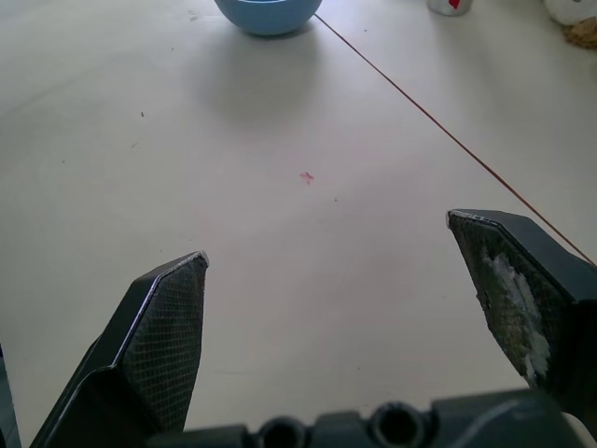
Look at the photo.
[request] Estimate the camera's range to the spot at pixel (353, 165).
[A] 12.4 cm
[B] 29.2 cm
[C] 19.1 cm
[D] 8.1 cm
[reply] [B]
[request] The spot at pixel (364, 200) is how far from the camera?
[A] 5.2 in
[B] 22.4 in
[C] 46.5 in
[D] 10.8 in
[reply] [D]
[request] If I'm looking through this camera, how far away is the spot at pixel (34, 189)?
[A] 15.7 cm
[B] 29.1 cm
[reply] [B]
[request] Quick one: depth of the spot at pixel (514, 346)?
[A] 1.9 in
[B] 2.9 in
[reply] [B]
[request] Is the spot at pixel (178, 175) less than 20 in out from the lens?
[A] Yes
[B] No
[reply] [A]
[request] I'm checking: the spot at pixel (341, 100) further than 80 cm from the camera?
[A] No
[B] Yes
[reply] [A]
